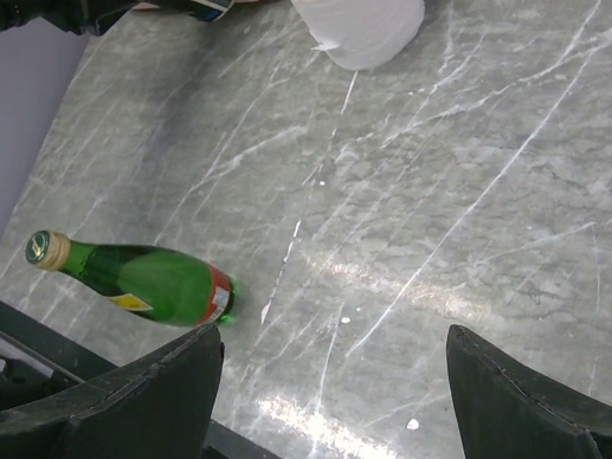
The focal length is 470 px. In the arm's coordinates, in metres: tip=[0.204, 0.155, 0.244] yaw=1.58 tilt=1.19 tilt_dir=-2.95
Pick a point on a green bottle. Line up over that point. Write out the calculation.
Green bottle: at (165, 286)
Where the gripper would land: (477, 379)
Error right in the image ≈ -0.237 m
Error up in the image ≈ 0.078 m
Image right, in the arm's axes = (cos(yaw), sin(yaw)) = (cos(1.58), sin(1.58)) = (-0.009, 1.000)
Image up, in the arm's axes = (-sin(yaw), cos(yaw)) = (-1.000, -0.009)
Move = error right · image right + error up · image up = -0.237 · (-0.009, 1.000) + 0.078 · (-1.000, -0.009) = (-0.076, -0.238) m
New position = tip + move = (0.204, 0.155) + (-0.076, -0.238) = (0.128, -0.083) m
Distance to move = √((-0.076)² + (-0.238)²) = 0.250 m
Already lined up (within 0.02 m)? 0.250 ≥ 0.02, so no
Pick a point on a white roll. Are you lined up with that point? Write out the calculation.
White roll: at (361, 32)
Where the gripper would land: (477, 379)
Error right in the image ≈ -0.073 m
Error up in the image ≈ 0.316 m
Image right, in the arm's axes = (cos(yaw), sin(yaw)) = (cos(1.58), sin(1.58)) = (-0.009, 1.000)
Image up, in the arm's axes = (-sin(yaw), cos(yaw)) = (-1.000, -0.009)
Move = error right · image right + error up · image up = -0.073 · (-0.009, 1.000) + 0.316 · (-1.000, -0.009) = (-0.315, -0.076) m
New position = tip + move = (0.204, 0.155) + (-0.315, -0.076) = (-0.111, 0.079) m
Distance to move = √((-0.315)² + (-0.076)²) = 0.324 m
Lined up (within 0.02 m)? 0.324 ≥ 0.02, so no
